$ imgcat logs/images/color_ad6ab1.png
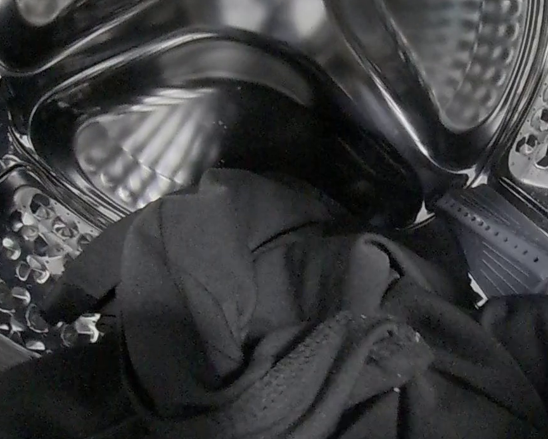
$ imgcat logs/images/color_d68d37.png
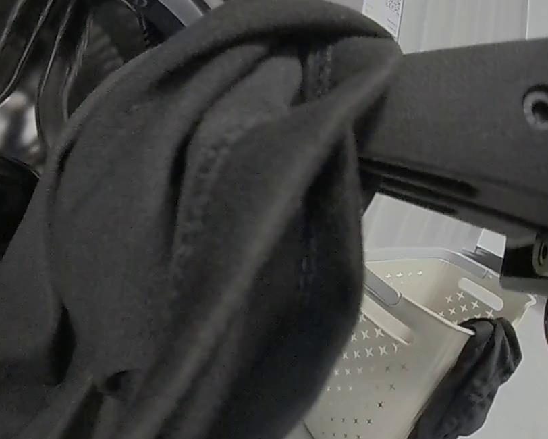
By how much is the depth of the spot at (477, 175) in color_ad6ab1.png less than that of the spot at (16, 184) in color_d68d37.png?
9.0 cm
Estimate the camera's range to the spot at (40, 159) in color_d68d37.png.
38.0 cm
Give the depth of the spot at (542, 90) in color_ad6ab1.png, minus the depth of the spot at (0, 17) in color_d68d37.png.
-6.1 cm
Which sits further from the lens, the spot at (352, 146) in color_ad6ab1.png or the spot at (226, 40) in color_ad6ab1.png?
the spot at (352, 146) in color_ad6ab1.png
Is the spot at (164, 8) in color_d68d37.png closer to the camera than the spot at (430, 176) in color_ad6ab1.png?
yes
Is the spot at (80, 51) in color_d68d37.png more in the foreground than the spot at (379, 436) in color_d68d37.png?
yes
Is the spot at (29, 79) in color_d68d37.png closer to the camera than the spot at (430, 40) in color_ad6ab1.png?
no
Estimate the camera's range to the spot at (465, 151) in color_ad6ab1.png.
28.3 cm
